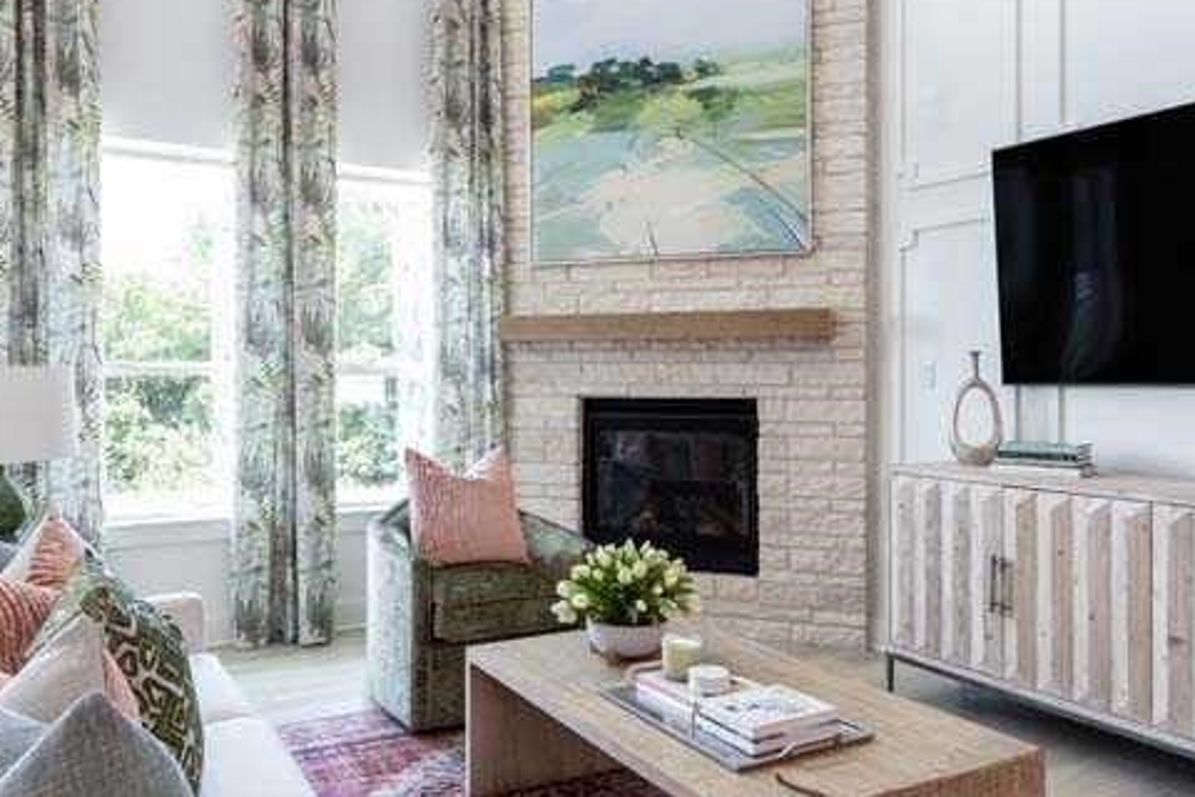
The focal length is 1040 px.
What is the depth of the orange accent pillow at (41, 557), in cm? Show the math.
Edges: (61, 516), (13, 581)
Real size ≈ 16.3 cm
Size in the image = √((61 - 13)² + (581 - 516)²) = 81 px
Depth = focal length · real size / size in the image = 1040 · 16.3 / 81 = 209.3 cm
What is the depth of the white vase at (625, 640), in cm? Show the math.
Edges: (586, 635), (662, 639)
Real size ≈ 19.2 cm
Size in the image = √((662 - 586)² + (639 - 635)²) = 76 px
Depth = focal length · real size / size in the image = 1040 · 19.2 / 76 = 262.7 cm
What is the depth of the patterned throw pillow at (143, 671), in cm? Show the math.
Edges: (48, 617), (204, 766)
Real size ≈ 35.4 cm
Size in the image = √((204 - 48)² + (766 - 617)²) = 216 px
Depth = focal length · real size / size in the image = 1040 · 35.4 / 216 = 170.4 cm
